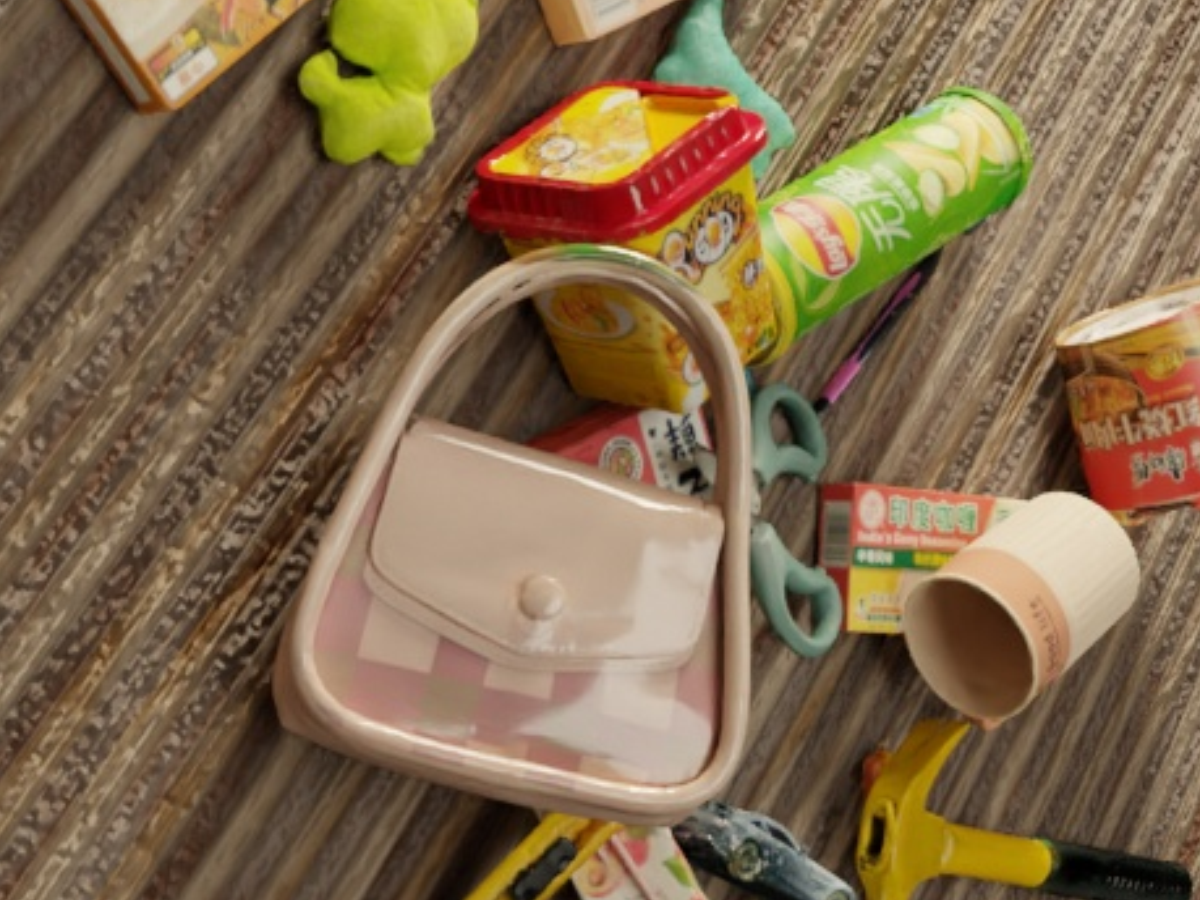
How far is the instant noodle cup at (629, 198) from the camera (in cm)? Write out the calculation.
Edge pixels: (622, 80), (622, 406)
Physical size parallel to the image plane ≈ 14.9 cm
Size in pixels = 406 - 80 = 326 px
Focal length ≈ 2400 px
Depth = focal length × physical size / size in pixels = 2400 × 14.9 / 326 = 109.7 cm
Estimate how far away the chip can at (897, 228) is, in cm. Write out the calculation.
Edge pixels: (736, 323), (1026, 130)
Physical size parallel to the image plane ≈ 17.7 cm
Size in pixels = √((1026 - 736)² + (323 - 130)²) = 348 px
Depth = focal length × physical size / size in pixels = 2400 × 17.7 / 348 = 122.1 cm
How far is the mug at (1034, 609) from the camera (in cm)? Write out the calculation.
Edge pixels: (925, 683), (1118, 521)
Physical size parallel to the image plane ≈ 13.2 cm
Size in pixels = √((1118 - 925)² + (683 - 521)²) = 252 px
Depth = focal length × physical size / size in pixels = 2400 × 13.2 / 252 = 125.7 cm
